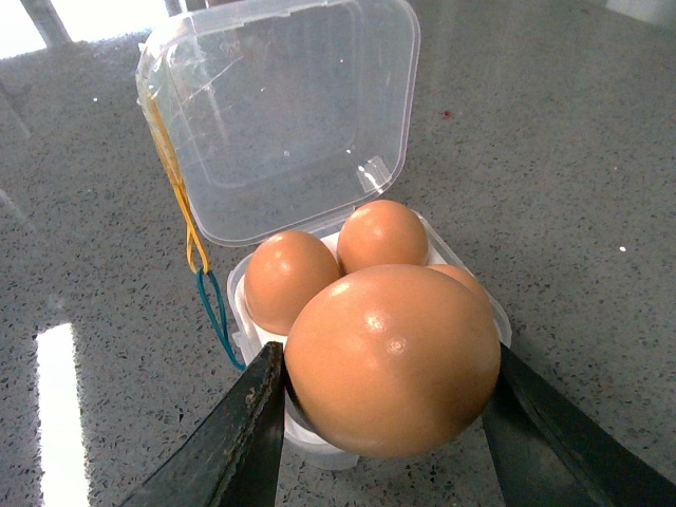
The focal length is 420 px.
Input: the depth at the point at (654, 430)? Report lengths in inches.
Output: 6.8 inches
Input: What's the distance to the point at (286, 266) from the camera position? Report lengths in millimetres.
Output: 167 millimetres
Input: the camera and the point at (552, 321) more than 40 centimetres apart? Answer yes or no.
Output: no
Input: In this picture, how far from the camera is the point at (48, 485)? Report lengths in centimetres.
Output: 17.2 centimetres
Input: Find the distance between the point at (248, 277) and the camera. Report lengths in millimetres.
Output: 176 millimetres
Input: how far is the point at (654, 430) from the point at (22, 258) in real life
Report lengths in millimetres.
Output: 349 millimetres
